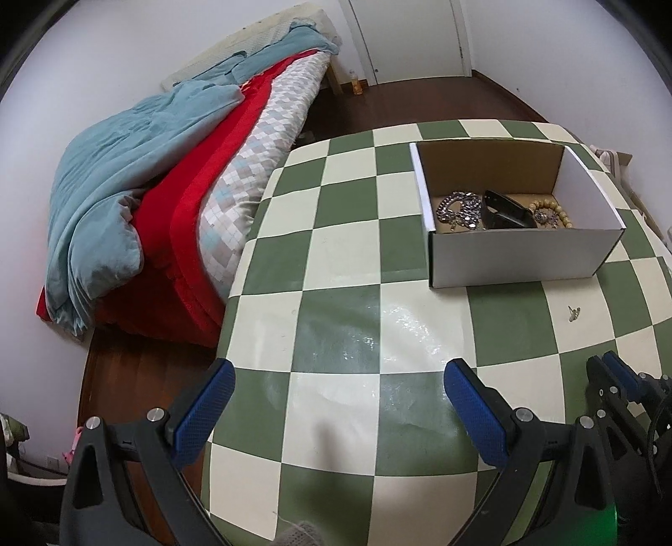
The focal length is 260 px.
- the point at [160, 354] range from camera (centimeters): 83.2
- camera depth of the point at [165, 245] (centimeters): 33.0
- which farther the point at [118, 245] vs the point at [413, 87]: point at [413, 87]
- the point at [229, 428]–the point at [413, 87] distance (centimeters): 215.6
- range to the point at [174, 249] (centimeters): 33.1
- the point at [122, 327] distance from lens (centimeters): 58.6
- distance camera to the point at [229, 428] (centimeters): 18.9
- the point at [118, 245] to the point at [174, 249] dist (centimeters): 11.1
